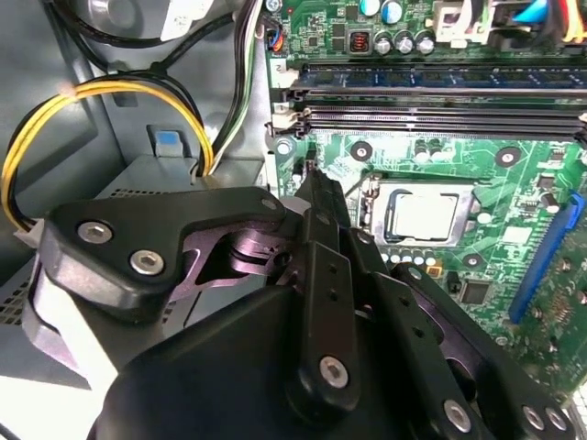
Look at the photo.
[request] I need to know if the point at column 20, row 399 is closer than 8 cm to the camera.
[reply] no
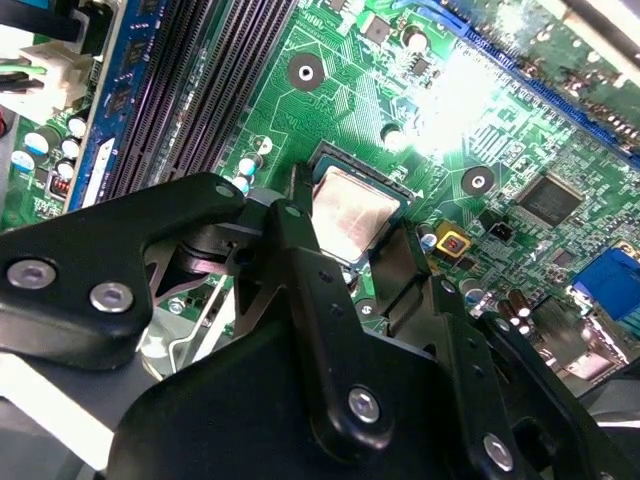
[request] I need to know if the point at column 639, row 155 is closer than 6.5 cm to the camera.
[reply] no
